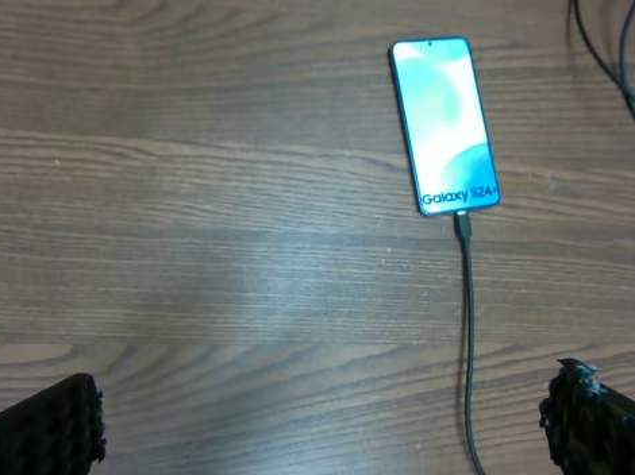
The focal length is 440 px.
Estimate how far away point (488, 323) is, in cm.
38.1
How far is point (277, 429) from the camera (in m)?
0.34
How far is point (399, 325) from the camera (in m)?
0.37
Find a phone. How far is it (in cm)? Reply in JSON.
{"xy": [433, 61], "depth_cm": 39.0}
